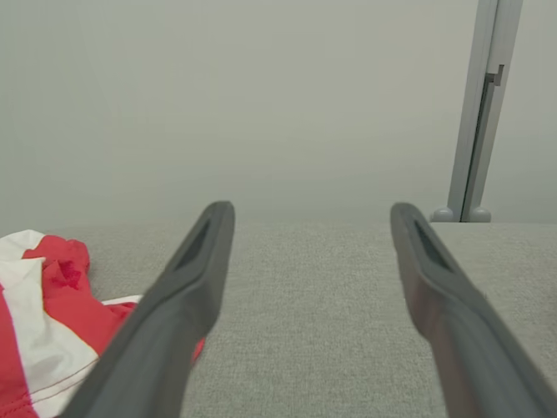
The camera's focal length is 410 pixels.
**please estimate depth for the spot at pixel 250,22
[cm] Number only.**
62.8

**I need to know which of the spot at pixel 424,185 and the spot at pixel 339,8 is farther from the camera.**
spot at pixel 424,185

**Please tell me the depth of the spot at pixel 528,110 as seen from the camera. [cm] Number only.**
63.6

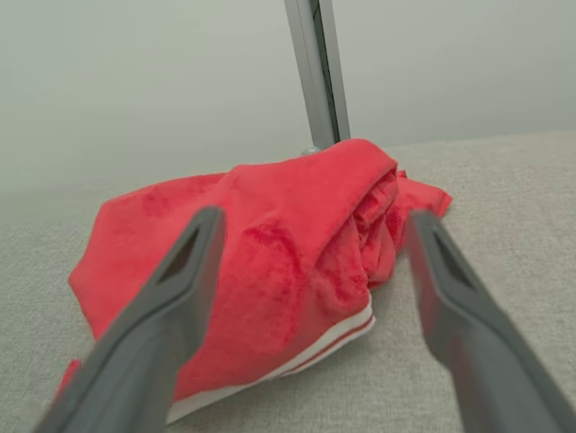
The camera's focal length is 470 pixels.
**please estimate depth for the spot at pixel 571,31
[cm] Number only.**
58.3

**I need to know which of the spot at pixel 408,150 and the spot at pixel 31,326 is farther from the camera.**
spot at pixel 408,150

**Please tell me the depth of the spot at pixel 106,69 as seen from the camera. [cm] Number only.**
75.6

